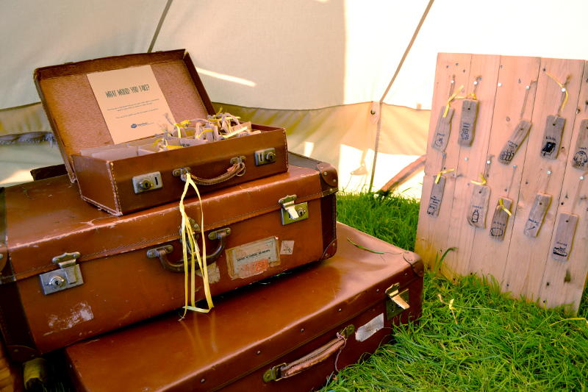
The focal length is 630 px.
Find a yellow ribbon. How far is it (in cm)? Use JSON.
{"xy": [197, 251], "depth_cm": 116.4}
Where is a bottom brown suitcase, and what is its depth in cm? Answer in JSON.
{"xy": [265, 329], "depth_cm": 116.6}
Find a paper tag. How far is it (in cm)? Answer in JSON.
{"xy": [130, 102], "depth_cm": 148.0}
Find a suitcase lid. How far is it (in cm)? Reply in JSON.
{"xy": [84, 104], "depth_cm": 142.8}
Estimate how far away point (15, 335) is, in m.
1.07
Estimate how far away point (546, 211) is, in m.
1.42
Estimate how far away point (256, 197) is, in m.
1.24
